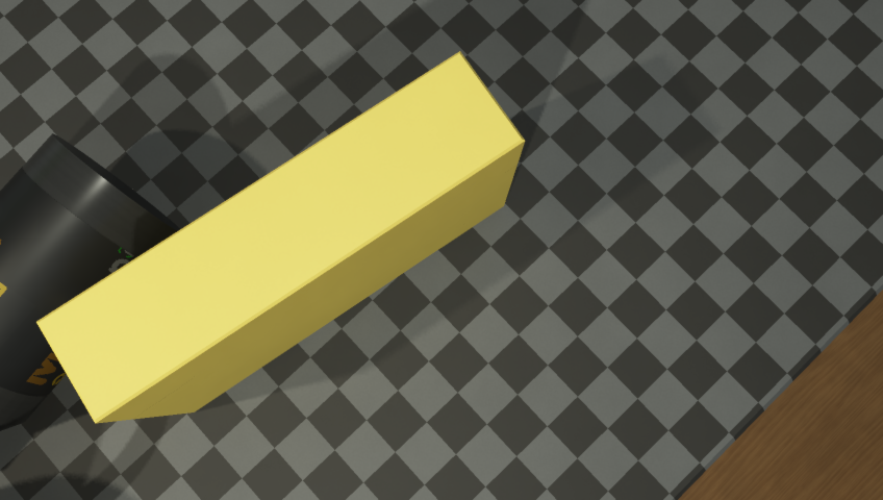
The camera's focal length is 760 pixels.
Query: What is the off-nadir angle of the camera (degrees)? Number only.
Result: 10
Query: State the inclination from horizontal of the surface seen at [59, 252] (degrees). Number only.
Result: 25
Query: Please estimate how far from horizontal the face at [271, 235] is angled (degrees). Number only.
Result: 0
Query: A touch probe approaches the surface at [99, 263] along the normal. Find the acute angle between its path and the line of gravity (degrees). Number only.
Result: 50
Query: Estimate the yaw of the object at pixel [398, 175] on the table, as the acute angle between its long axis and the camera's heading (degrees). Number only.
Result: 58
